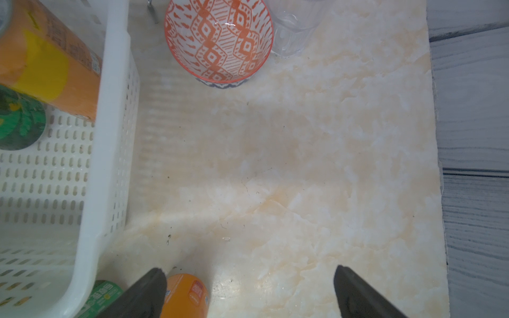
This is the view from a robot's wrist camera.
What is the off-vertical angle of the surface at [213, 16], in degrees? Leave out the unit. 34
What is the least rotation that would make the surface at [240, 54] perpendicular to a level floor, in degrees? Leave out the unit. 73
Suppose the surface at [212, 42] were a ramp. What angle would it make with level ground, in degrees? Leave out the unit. 19
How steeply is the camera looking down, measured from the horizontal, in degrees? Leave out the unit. 80
